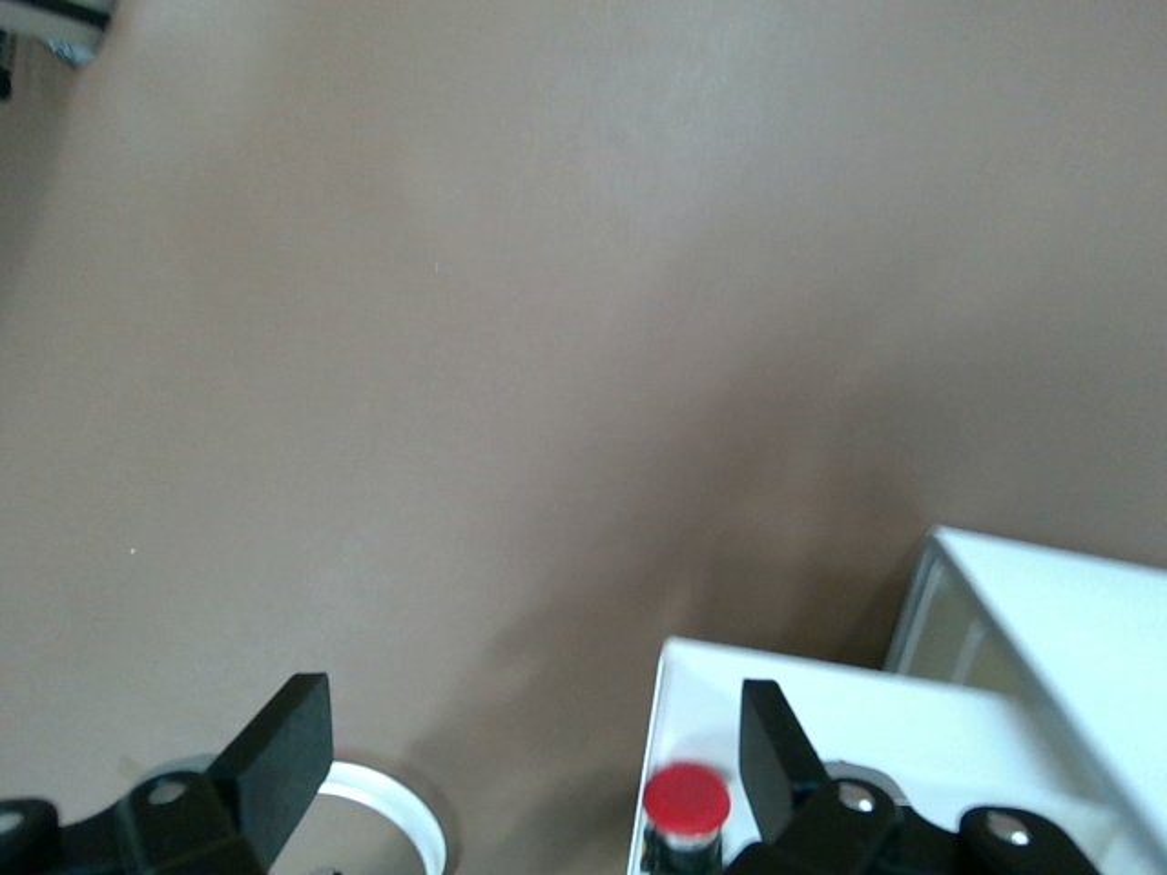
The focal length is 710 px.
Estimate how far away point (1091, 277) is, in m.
0.369
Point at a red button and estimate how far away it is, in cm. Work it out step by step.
Position in the image: (686, 797)
Endpoints: (644, 800), (728, 800)
Size in the image = 728 − 644 = 84 px
Real size ≈ 3.5 cm
Depth = focal length × real size ÷ size in the image = 710 × 3.5 ÷ 84 = 29.6 cm
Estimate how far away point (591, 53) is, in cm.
37.3
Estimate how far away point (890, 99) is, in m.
0.358
